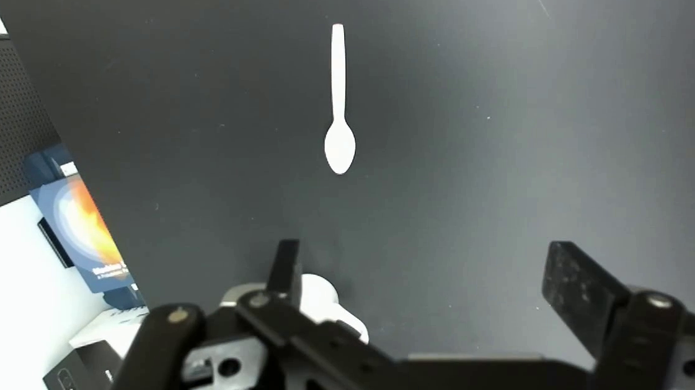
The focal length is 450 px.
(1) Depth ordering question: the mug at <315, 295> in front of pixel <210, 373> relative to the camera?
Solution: no
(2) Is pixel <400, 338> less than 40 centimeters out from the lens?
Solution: no
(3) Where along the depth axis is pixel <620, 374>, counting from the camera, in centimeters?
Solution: 8.3
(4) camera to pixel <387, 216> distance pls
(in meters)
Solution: 0.506
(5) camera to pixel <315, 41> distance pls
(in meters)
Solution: 0.453
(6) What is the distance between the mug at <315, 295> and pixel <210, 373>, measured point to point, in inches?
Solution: 16.0
